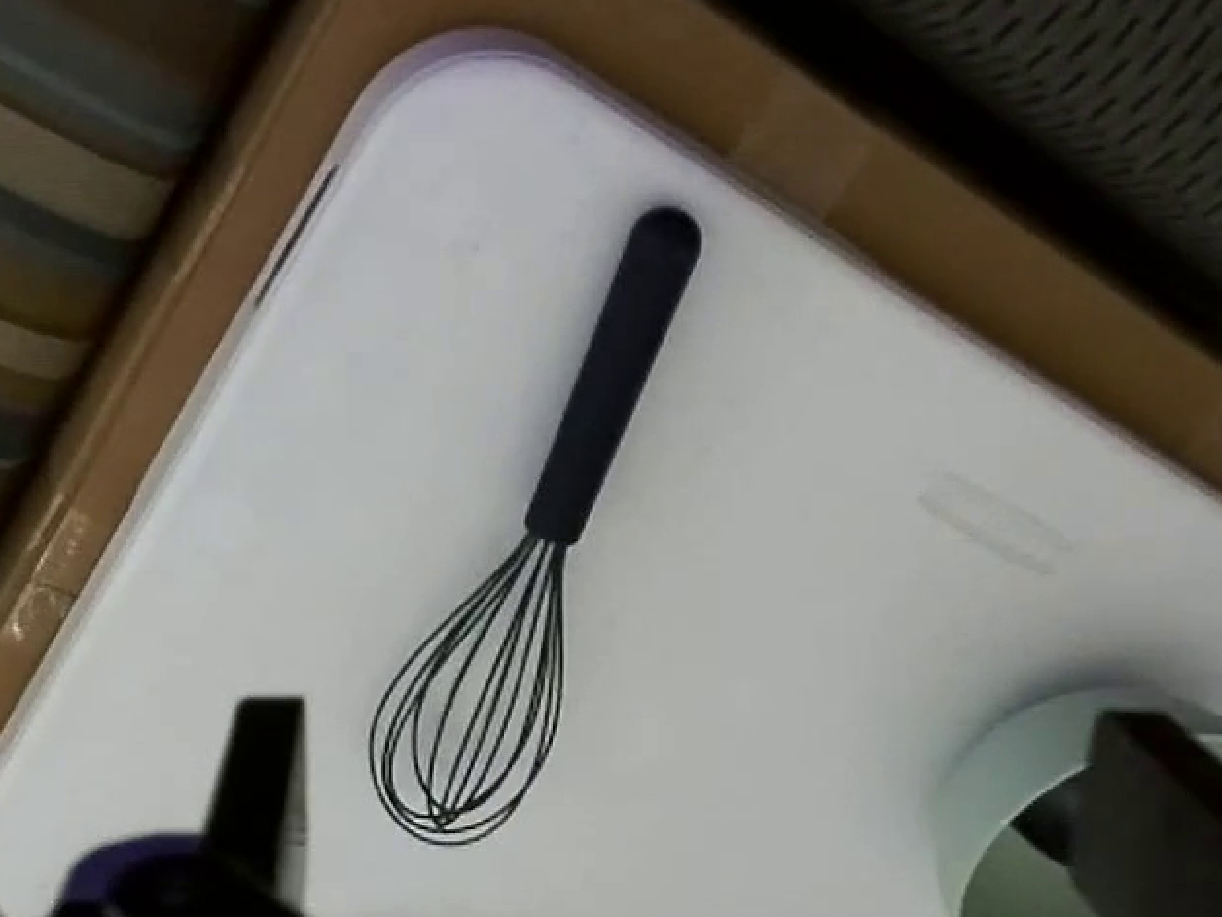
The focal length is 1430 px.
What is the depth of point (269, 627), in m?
0.56
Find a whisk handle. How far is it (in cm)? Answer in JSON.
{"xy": [660, 252], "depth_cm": 47.7}
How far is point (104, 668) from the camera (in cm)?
56.5
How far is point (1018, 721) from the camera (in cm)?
62.6
